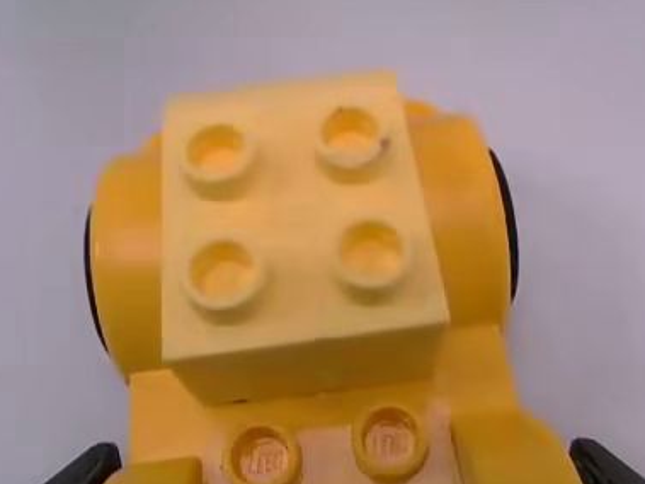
Based on this photo, what's the distance between pixel column 186, row 31 and the yellow taxi near column 307, row 220?
A) 0.091 m
B) 0.045 m
=> A
Can you tell how far pixel column 376, row 259 is from the camera?
A) 0.079 m
B) 0.140 m
C) 0.249 m
=> A
When you look at this picture and think about how far things are from the camera, which would you say is nearer, pixel column 186, row 31 or pixel column 395, row 357?
A) pixel column 395, row 357
B) pixel column 186, row 31
=> A
Would you say pixel column 222, row 224 sits under 0.1 m away from the camera?
A) Yes
B) No
=> A
Taking depth into account, what's the distance between pixel column 395, row 357 and pixel column 376, row 259?
A) 0.013 m
B) 0.024 m
=> A
So how far away from us is pixel column 251, row 162 in this picture?
A) 0.136 m
B) 0.223 m
C) 0.083 m
=> C
How much distance separates the camera from the yellow taxi near column 307, row 220?
A) 0.081 m
B) 0.050 m
C) 0.213 m
D) 0.131 m
=> A
